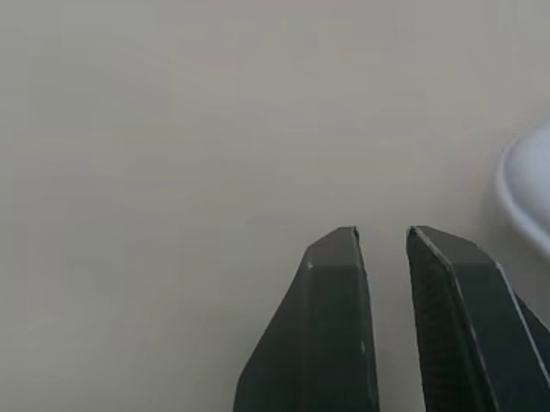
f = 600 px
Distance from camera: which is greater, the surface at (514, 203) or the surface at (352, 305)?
The surface at (514, 203)

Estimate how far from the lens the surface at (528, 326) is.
65 mm

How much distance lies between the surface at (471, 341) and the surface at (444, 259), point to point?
15 mm

